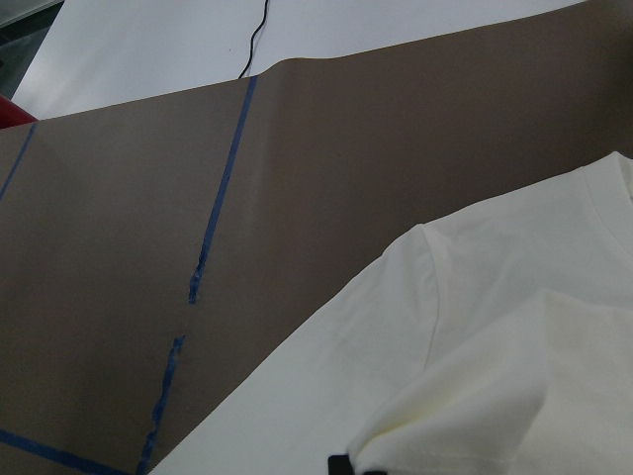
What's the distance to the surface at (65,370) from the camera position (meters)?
0.436 meters
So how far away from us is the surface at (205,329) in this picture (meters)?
0.383 meters
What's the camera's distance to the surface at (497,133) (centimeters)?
34.2 centimeters
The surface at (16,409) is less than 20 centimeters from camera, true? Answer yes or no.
no
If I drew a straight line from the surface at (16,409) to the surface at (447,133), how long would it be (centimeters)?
47.5 centimeters
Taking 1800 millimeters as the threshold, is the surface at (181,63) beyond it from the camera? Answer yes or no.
no
